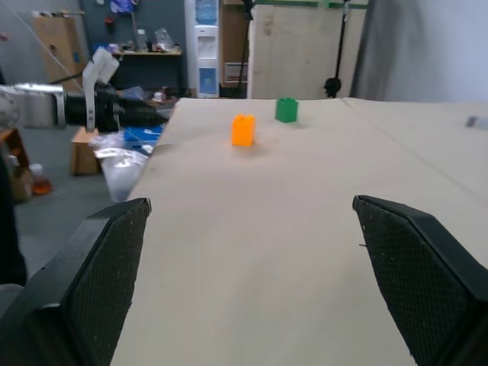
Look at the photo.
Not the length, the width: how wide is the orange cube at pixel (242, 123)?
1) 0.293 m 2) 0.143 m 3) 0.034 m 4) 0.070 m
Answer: 3
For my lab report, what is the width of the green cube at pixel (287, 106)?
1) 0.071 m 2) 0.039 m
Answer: 2
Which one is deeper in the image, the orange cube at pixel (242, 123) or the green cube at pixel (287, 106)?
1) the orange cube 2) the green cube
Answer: 2
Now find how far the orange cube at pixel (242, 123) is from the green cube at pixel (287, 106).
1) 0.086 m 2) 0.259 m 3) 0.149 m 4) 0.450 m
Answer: 3
